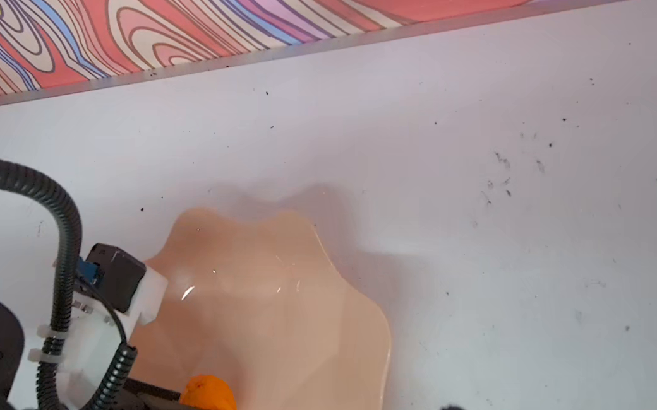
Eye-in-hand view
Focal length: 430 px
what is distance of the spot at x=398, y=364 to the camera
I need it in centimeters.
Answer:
Approximately 34.5 cm.
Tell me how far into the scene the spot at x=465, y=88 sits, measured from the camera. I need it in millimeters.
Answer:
Around 447 mm.
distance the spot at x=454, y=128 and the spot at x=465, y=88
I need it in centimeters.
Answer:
That's roughly 4.6 cm.
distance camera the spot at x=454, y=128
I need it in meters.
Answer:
0.429 m from the camera.
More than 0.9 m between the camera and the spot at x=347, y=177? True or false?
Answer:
False.
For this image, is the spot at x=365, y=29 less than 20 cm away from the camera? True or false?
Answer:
False.
